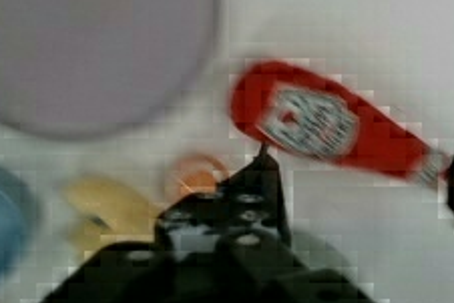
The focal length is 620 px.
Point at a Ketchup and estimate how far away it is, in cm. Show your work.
Pixel: (322, 125)
Edges: (327, 160), (353, 91)
Apparent size = sqrt((353 - 327)^2 + (160 - 91)^2) = 74 px
True size: about 6.2 cm
Distance from the camera = focal length * true size / apparent size = 620 * 6.2 / 74 = 51.9 cm
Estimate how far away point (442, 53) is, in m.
0.54
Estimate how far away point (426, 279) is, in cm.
53.0
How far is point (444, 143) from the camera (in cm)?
53.4
